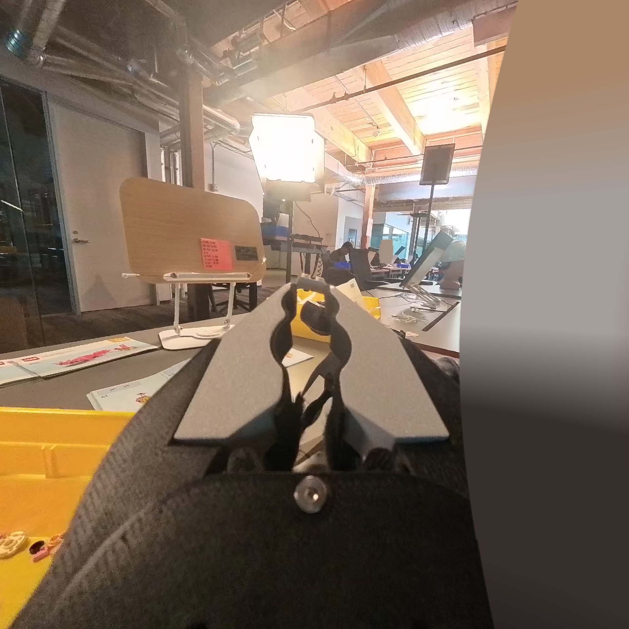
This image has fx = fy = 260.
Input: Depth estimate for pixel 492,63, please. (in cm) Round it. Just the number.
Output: 319
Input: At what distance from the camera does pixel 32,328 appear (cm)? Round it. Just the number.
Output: 250
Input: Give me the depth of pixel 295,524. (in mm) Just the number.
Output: 46
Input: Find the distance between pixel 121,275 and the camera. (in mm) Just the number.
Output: 3677
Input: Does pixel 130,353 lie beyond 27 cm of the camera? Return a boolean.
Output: True
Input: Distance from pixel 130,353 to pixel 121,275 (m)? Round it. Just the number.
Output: 3.94
